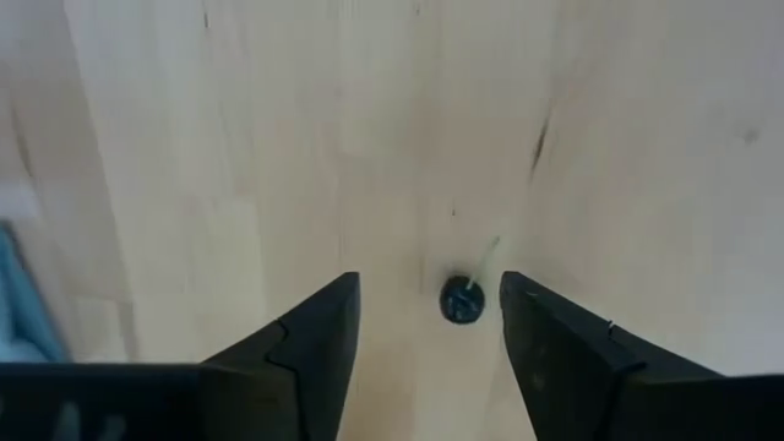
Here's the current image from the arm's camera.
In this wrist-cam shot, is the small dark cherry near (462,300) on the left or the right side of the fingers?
right
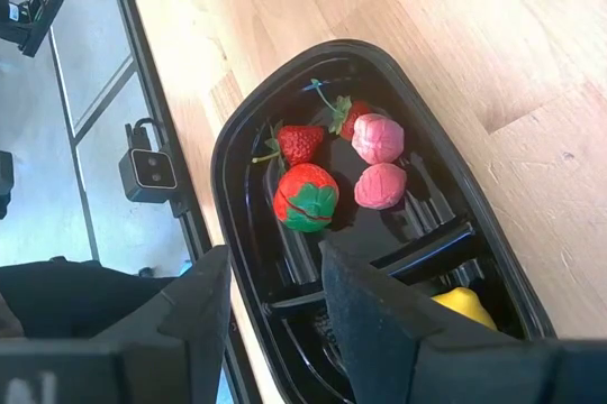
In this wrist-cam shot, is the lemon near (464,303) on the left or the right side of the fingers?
right
